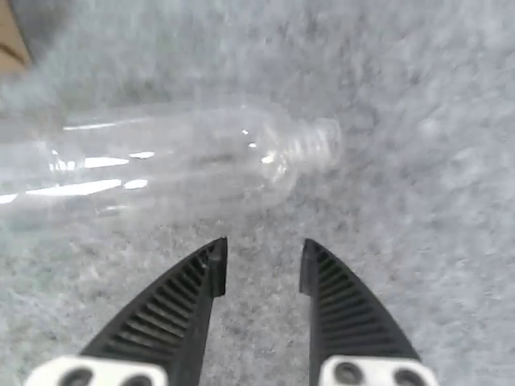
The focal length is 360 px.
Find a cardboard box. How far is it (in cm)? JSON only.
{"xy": [14, 59], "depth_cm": 13.4}
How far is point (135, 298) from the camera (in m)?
0.098
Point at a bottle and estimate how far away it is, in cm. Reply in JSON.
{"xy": [201, 161], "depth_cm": 14.9}
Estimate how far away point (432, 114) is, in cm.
15.6
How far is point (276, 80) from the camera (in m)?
0.149
